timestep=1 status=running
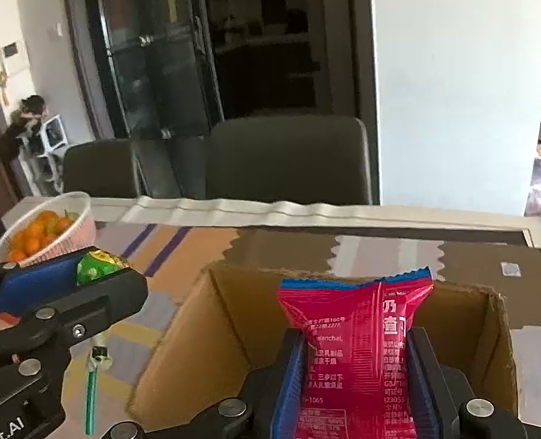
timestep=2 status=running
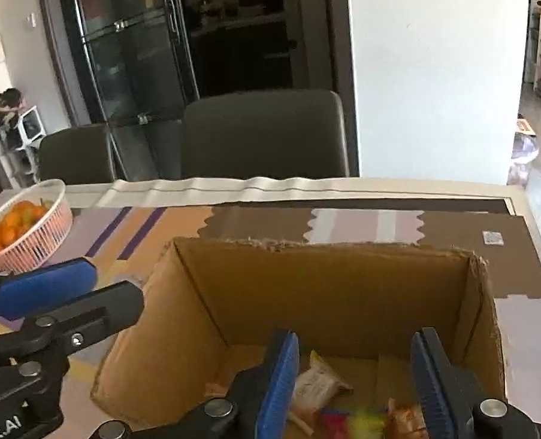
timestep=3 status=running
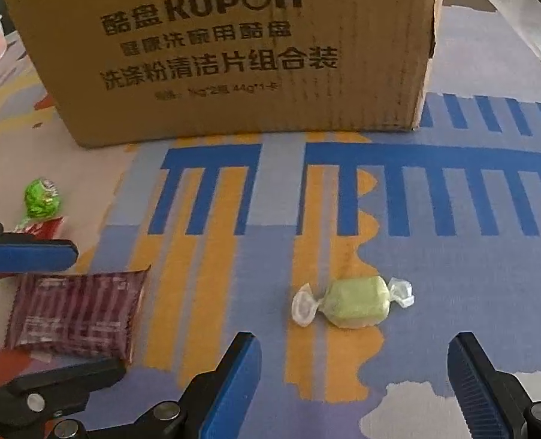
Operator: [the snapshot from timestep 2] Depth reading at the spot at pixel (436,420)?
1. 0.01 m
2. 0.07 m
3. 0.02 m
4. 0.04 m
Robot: 2
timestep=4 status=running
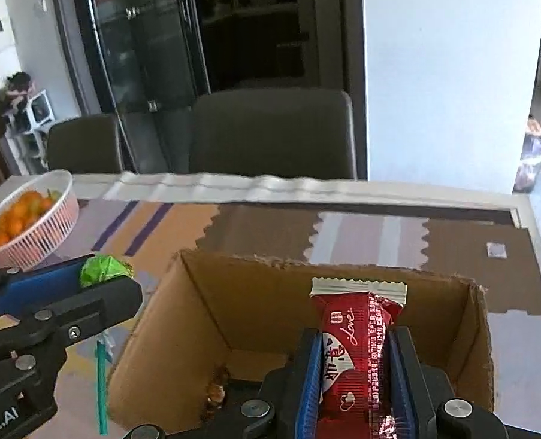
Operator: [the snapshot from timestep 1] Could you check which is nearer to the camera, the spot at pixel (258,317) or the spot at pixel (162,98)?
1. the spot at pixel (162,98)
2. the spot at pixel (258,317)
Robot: 2
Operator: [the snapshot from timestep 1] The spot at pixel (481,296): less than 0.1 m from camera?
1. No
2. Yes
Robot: 1
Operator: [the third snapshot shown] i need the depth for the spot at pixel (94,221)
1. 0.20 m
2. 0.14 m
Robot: 1
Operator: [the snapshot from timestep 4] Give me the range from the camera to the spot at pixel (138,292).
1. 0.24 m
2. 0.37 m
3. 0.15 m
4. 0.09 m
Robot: 3
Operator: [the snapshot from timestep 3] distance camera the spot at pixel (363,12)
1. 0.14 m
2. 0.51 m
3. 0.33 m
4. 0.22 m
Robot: 1
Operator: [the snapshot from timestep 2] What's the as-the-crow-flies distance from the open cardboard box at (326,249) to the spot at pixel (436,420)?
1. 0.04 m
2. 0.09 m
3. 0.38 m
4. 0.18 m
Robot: 4
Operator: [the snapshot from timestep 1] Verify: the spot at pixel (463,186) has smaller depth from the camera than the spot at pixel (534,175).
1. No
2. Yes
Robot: 2
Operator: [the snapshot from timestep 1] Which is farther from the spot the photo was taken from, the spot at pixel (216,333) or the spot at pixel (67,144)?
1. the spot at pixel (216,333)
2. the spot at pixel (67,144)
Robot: 2
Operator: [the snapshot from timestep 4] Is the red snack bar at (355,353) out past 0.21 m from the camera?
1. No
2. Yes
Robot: 1
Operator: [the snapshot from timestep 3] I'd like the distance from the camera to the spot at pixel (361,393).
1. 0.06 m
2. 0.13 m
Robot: 2
